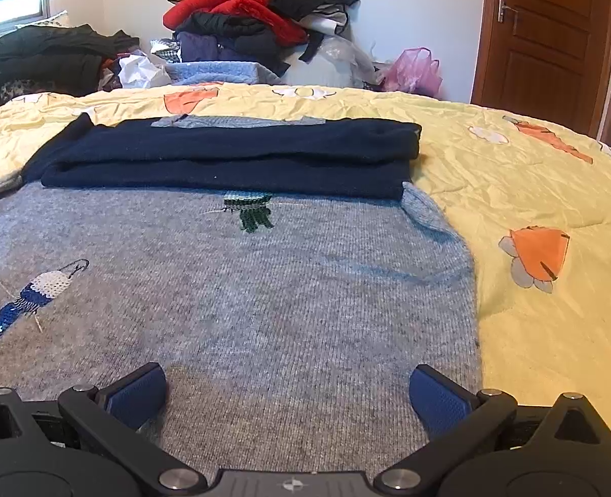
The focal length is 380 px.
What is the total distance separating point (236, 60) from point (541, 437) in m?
1.728

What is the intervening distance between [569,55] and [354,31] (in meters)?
1.375

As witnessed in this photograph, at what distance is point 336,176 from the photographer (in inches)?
11.45

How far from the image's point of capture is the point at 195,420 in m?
0.123

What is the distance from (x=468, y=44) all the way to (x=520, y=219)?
219.8 cm

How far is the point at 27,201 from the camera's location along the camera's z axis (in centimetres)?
26.1

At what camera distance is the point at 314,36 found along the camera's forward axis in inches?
67.95

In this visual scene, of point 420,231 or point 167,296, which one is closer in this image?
point 167,296

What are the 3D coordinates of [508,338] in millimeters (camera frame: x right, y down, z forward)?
(103, 43, 166)

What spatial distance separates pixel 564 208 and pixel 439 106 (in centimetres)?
35.3

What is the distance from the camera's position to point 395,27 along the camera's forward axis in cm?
196.1

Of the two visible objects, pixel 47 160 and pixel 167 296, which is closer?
pixel 167 296

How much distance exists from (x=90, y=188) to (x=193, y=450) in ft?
0.840

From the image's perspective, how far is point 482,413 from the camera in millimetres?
76

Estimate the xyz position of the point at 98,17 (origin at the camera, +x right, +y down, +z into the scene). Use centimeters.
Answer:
(-157.5, -184.6, 220.4)

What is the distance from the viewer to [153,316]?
166 millimetres

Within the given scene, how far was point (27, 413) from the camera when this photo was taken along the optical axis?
6.3 centimetres

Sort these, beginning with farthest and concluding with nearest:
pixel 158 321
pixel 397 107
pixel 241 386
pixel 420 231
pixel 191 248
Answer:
pixel 397 107
pixel 420 231
pixel 191 248
pixel 158 321
pixel 241 386

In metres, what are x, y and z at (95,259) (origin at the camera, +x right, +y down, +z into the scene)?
(-0.125, 0.005, 0.201)

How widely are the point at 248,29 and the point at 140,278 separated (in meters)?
1.658

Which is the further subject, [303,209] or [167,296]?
[303,209]

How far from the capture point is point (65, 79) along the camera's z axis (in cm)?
71.2

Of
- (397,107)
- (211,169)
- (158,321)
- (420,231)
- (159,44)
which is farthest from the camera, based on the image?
(159,44)
